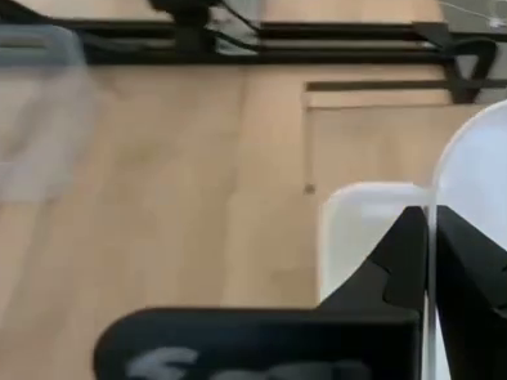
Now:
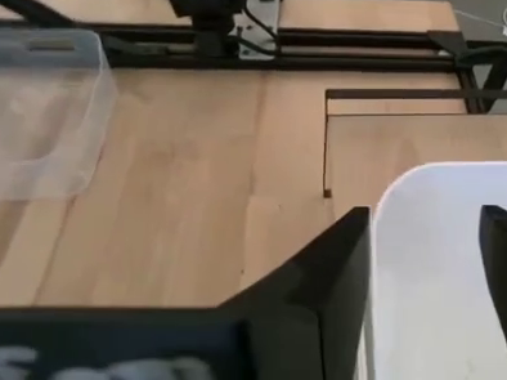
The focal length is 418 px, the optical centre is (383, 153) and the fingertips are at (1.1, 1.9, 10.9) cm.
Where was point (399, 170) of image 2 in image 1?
[381, 163]
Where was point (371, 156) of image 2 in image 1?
[352, 150]
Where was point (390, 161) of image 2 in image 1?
[371, 155]
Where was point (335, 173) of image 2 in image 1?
[315, 168]
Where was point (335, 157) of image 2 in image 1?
[316, 152]
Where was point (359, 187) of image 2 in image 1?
[339, 182]
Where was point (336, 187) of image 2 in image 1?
[316, 182]
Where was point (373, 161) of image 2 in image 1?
[354, 155]
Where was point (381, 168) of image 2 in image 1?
[362, 162]
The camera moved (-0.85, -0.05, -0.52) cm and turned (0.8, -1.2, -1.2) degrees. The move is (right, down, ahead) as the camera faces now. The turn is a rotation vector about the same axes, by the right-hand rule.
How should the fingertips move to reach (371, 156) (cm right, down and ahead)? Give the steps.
In image 1: (352, 150)
Lens distortion: small
With the camera's turn undone = (352, 150) rotated by (-0.8, 1.2, 1.2) degrees = (361, 155)
Parallax in x = 361 − 371 = -10 px
Pixels from centre = 361 − 383 = -22 px
Depth = (focal length × move right − pixels from centre × move ahead) / parallax = (418 × (-0.85) − (-22) × (-0.52)) / (-10) = (-355.3 − 11.44) / (-10) = -366.74 / (-10) = 36.7 cm
Right of the camera = (x − centre x) × depth / focal length = (371 − 383) × 36.7 / 418 = -1.1 cm
Down from the camera = (y − centre y) × depth / focal length = (156 − 153) × 36.7 / 418 = 0.3 cm
From the fingertips = (right, down, depth) − fingertips = (-1.1, 0.3, 36.7) − (1.1, 1.9, 10.9) = (-2.2, -1.6, 25.8) cm
Between the fingers? no
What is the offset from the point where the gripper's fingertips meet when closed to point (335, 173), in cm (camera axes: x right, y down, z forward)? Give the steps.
In image 1: (315, 168)
Lens distortion: small
With the camera's turn undone = (315, 168) rotated by (-0.8, 1.2, 1.2) degrees = (324, 172)
Parallax in x = 324 − 335 = -11 px
Pixels from centre = 324 − 383 = -59 px
Depth = (focal length × move right − pixels from centre × move ahead) / parallax = (418 × (-0.85) − (-59) × (-0.52)) / (-11) = (-355.3 − 30.68) / (-11) = -385.98 / (-11) = 35.1 cm
Right of the camera = (x − centre x) × depth / focal length = (335 − 383) × 35.1 / 418 = -4.0 cm
Down from the camera = (y − centre y) × depth / focal length = (173 − 153) × 35.1 / 418 = 1.7 cm
From the fingertips = (right, down, depth) − fingertips = (-4.0, 1.7, 35.1) − (1.1, 1.9, 10.9) = (-5.1, -0.2, 24.2) cm
Between the fingers? no
